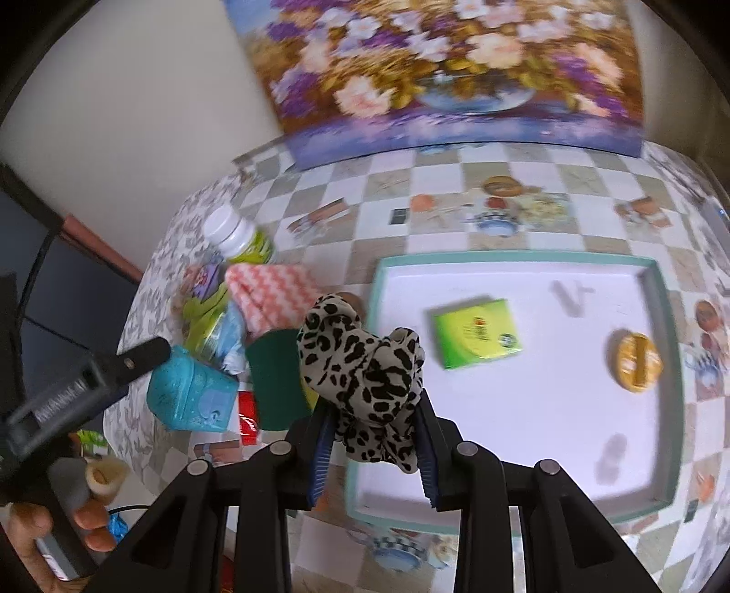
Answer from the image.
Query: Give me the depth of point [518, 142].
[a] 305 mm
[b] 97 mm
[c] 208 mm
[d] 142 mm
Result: [a]
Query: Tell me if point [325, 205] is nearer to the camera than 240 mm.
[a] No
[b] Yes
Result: [a]
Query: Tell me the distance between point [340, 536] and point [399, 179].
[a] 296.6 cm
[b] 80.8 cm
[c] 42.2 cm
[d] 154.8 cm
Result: [c]
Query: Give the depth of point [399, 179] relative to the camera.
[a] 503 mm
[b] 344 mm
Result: [b]
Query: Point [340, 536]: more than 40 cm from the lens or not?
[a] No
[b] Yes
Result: [a]
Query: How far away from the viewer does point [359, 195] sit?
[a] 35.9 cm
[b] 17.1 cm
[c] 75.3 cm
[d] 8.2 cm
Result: [a]
